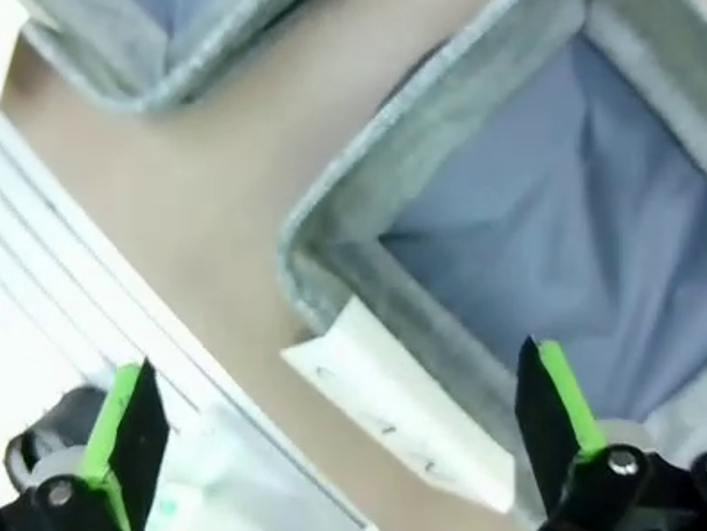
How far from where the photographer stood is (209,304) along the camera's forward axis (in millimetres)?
380

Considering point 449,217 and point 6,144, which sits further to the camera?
point 6,144

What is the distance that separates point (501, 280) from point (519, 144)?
0.254 feet

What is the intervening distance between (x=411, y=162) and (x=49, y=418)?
0.38 meters

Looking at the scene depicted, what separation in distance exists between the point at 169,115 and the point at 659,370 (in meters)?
0.33

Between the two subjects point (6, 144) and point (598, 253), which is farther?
point (6, 144)

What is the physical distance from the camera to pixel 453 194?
0.36m

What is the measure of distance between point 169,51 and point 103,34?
0.141ft

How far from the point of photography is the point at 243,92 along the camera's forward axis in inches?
13.92

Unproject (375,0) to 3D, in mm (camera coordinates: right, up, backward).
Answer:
(13, 145, -341)

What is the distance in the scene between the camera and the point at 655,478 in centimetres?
11.1

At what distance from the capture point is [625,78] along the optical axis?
0.34 metres

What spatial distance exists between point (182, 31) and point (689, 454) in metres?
0.39

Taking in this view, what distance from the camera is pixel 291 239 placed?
0.29 metres

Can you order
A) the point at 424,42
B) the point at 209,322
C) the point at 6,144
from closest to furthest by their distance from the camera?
1. the point at 424,42
2. the point at 209,322
3. the point at 6,144

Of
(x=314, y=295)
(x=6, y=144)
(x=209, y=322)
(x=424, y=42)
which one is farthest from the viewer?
(x=6, y=144)

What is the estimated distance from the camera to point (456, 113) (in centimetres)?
33.1

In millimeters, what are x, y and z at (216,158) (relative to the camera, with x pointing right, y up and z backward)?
(-78, 60, -362)

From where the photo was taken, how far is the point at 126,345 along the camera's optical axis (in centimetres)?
54.7

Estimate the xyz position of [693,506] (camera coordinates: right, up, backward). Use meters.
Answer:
(0.063, -0.045, -0.104)

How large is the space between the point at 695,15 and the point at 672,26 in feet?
0.09

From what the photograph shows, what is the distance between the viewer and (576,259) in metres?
0.36

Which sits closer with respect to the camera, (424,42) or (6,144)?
(424,42)
